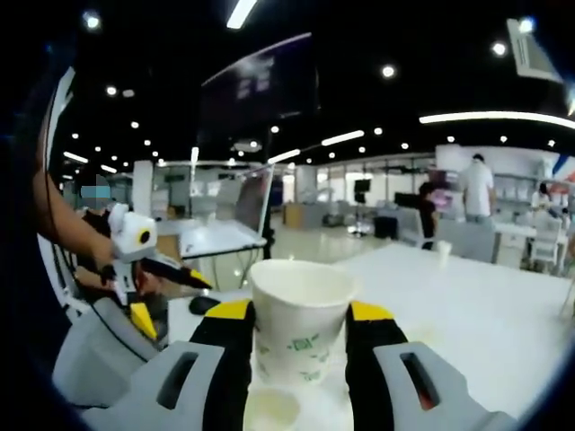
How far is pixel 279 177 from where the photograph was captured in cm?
600.0

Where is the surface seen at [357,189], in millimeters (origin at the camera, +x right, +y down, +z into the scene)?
(1545, -734, 4659)

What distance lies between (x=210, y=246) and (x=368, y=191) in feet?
14.76

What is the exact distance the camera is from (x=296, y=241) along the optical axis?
445.7cm

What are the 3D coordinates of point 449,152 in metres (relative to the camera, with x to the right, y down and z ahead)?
(3.978, -1.730, 3.528)

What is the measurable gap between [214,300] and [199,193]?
6.13 meters

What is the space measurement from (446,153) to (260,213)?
5.32 m

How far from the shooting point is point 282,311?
0.08 metres

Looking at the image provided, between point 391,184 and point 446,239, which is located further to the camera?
point 391,184

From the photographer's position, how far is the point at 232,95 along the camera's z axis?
595mm

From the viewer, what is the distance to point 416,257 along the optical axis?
2.700 feet

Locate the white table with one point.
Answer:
[467, 304]

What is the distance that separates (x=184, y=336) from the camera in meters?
0.30

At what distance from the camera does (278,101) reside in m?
0.50

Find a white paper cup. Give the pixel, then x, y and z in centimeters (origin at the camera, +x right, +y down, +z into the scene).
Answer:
[299,323], at (0.1, 5.1, 8.2)

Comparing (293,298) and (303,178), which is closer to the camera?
(293,298)

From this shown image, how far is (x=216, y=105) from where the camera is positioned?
0.64 m

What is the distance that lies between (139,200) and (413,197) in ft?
27.13

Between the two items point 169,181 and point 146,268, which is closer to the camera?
point 146,268
